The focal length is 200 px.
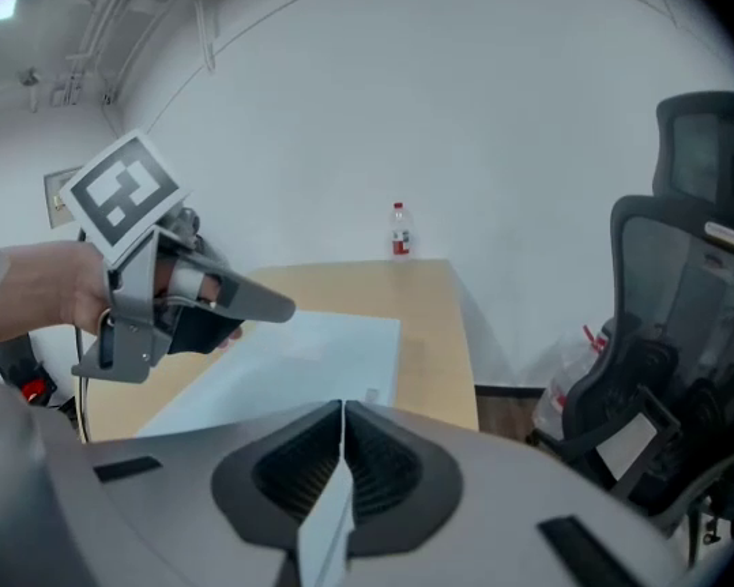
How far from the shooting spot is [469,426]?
0.195 m

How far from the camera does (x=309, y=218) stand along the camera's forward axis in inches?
35.23

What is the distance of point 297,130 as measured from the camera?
73.4cm

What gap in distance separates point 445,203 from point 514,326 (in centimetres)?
62.2

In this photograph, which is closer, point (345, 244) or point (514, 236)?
point (514, 236)

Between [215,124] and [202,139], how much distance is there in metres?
0.152

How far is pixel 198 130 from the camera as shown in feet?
2.672

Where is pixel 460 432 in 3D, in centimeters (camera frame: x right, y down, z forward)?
(4.0, 5.7, 7.2)

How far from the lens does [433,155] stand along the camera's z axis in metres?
0.669

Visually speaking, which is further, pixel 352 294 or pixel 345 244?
pixel 345 244

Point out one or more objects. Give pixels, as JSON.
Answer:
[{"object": "folder", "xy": [304, 357]}]

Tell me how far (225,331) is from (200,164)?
1431 mm

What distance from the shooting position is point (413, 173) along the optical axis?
71.5cm

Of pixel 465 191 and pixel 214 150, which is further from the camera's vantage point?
pixel 214 150

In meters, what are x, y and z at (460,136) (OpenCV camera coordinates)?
(0.351, -0.563, 0.616)

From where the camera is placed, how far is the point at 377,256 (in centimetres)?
89.1

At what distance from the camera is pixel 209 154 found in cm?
86.8

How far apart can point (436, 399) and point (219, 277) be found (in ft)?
0.873
